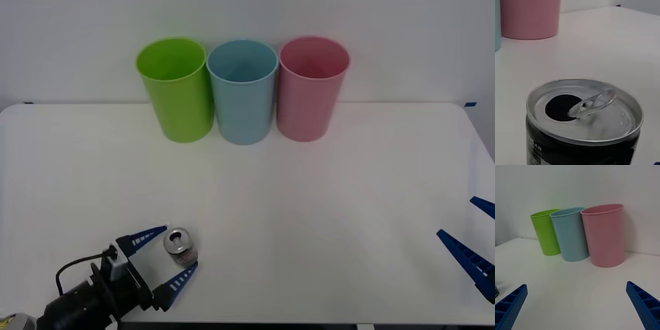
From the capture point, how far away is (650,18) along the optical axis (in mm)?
806

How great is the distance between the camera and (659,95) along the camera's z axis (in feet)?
1.137

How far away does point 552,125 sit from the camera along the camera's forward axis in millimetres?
99

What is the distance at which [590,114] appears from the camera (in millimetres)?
109

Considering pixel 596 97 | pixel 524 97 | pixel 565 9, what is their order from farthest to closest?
pixel 565 9, pixel 524 97, pixel 596 97

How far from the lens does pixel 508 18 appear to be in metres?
0.488

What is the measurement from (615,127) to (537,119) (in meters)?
0.033

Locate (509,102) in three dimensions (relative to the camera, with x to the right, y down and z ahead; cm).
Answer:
(-8.3, 2.5, 29.4)

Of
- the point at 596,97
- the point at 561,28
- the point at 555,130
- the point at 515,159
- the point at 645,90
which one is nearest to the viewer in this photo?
the point at 555,130

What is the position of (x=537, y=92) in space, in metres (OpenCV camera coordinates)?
(-0.019, 0.005, 0.117)

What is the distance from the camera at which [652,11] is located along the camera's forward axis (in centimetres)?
120.1

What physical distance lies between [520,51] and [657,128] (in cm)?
28.2

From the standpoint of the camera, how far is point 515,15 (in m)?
0.484

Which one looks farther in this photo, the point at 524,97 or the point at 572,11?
the point at 572,11

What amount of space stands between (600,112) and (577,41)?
17.29 inches

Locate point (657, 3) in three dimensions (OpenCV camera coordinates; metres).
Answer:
(0.374, -0.370, 1.210)

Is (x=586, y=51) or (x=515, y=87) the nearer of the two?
(x=515, y=87)

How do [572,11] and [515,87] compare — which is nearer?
[515,87]

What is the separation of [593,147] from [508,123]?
18.6cm

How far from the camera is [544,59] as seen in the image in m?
0.427

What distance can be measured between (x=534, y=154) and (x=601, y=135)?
0.031 m

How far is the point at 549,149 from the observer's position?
0.095 metres

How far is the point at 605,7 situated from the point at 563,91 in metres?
0.825
